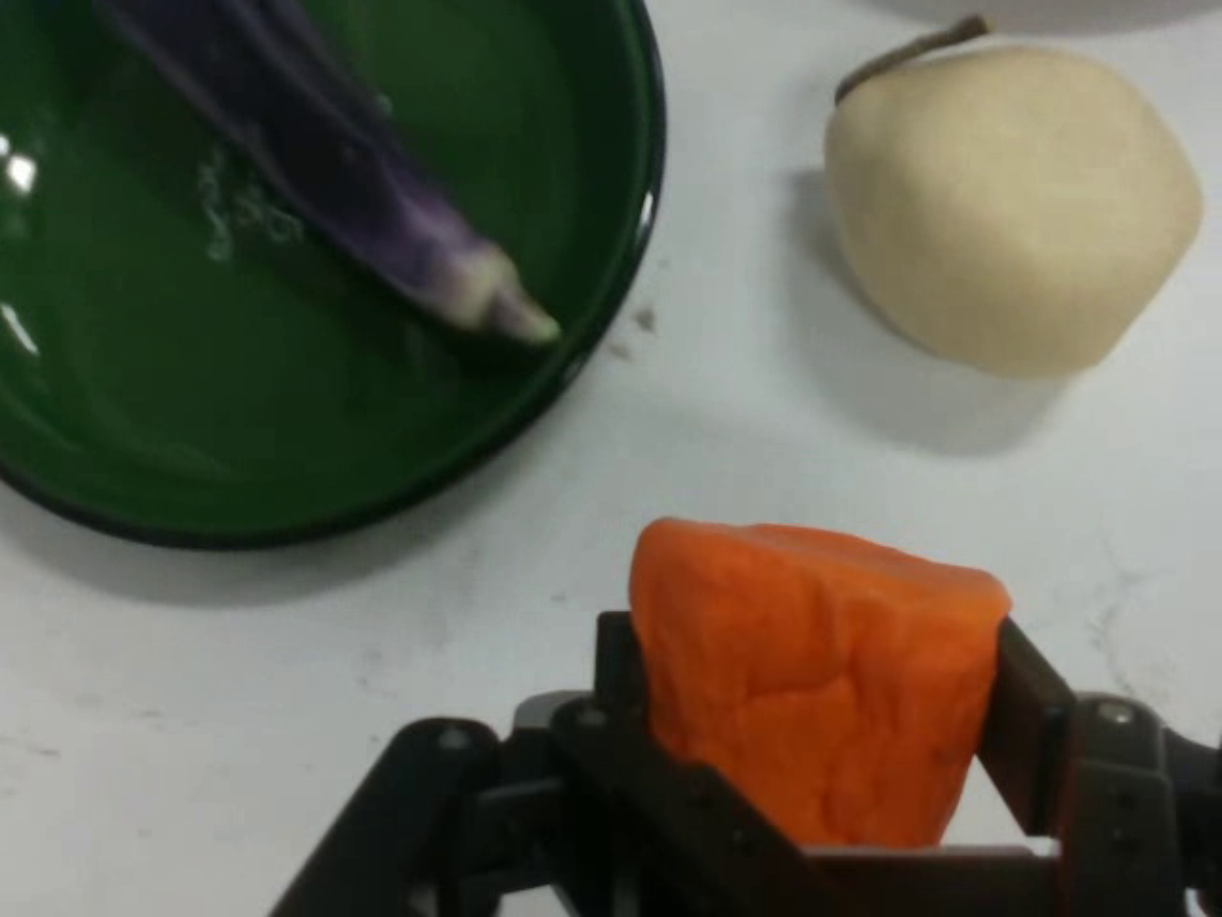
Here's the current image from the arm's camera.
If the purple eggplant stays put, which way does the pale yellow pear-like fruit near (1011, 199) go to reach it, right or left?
left
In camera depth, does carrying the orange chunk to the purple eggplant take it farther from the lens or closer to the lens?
farther
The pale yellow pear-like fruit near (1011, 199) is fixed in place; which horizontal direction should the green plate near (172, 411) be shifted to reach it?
right
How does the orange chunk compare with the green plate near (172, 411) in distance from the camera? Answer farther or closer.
closer
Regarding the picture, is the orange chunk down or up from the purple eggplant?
down
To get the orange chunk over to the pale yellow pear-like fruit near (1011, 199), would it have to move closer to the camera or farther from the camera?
farther
